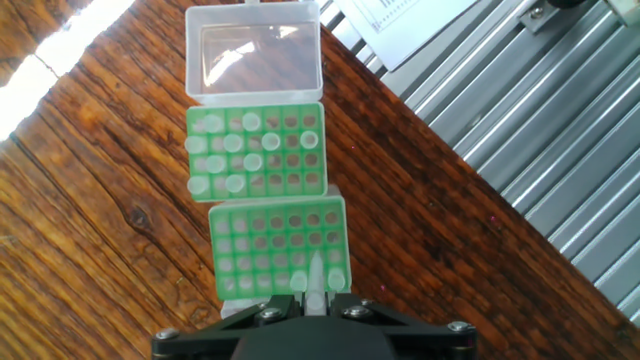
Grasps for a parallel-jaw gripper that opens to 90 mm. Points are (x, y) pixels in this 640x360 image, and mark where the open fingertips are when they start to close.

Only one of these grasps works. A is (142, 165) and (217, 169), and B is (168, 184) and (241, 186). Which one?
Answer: B

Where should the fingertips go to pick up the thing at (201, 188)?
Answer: [[185, 186], [233, 177]]

